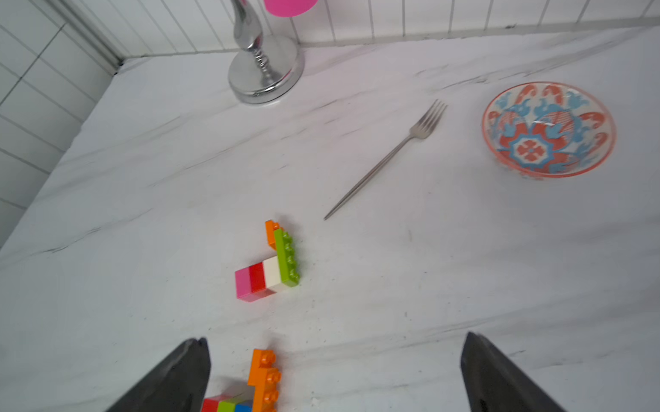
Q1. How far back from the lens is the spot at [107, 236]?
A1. 48.0 cm

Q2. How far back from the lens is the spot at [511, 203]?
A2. 34.0 cm

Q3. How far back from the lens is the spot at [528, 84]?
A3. 33.3 cm

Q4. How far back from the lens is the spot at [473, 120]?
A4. 39.7 cm

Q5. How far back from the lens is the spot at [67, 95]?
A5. 66.7 cm

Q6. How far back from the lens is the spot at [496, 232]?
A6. 33.2 cm

